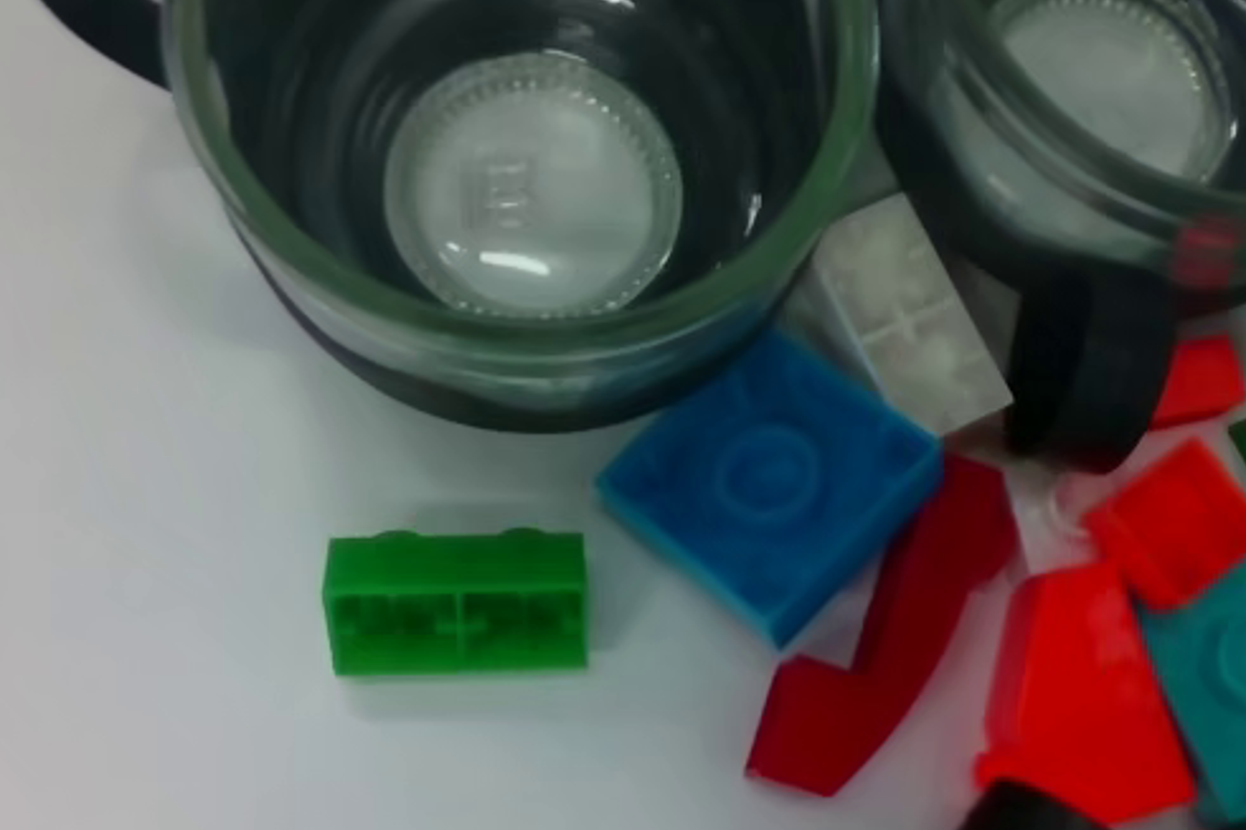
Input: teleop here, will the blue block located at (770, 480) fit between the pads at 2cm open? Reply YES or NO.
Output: NO
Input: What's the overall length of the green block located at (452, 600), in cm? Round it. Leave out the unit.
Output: 3
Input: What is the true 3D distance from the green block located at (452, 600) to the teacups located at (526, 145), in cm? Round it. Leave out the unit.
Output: 7
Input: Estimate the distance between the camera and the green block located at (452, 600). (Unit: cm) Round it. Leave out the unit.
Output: 19
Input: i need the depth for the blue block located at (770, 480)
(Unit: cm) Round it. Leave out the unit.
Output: 20
